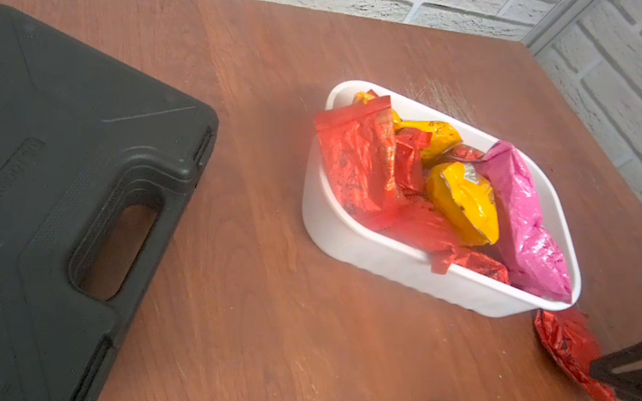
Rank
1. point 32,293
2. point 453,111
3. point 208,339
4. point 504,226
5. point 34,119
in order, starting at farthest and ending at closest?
1. point 453,111
2. point 504,226
3. point 208,339
4. point 34,119
5. point 32,293

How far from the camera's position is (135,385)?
0.235 metres

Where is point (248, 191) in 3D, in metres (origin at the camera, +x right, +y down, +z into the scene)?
(-0.067, -0.007, 0.347)

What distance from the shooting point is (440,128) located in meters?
0.363

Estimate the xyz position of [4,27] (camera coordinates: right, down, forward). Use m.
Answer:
(-0.225, -0.117, 0.241)

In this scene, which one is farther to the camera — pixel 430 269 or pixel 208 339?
pixel 430 269

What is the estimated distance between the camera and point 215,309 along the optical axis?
283 millimetres

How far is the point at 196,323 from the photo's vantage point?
0.272 meters

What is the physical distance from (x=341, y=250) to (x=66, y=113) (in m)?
0.226

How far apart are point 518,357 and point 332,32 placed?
0.404 metres

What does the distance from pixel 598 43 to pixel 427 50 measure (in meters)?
0.323

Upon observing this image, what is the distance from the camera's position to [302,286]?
1.070ft

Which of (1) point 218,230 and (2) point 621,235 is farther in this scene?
(2) point 621,235

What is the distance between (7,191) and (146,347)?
0.127 metres

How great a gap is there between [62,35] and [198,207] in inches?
6.28

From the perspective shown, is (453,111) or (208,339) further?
(453,111)

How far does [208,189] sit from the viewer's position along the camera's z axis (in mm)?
329

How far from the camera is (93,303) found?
18.9 centimetres

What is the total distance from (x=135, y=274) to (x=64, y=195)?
0.060 meters

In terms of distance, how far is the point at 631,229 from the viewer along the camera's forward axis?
0.594 meters

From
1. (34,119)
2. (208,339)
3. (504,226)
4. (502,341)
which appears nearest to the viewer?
(34,119)

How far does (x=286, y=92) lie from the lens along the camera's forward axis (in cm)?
43.7

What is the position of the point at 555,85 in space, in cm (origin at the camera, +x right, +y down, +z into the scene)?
(40.9, -19.5, 80.1)
